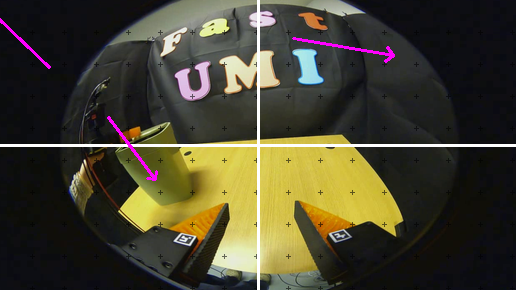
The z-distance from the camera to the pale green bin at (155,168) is 31.9 cm.
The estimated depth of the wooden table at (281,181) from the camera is 46.2 cm.
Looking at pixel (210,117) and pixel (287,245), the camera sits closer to pixel (287,245).
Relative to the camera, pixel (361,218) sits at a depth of 24.5 cm.
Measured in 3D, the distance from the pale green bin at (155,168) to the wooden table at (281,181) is 42.1 cm.
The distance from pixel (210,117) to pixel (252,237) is 84.3 cm.
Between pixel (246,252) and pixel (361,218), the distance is 33.0 cm.
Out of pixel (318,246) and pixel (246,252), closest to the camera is pixel (318,246).
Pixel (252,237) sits 26.8 cm from the camera.
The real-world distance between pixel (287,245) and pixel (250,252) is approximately 9.2 cm.
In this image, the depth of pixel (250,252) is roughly 22.6 cm.
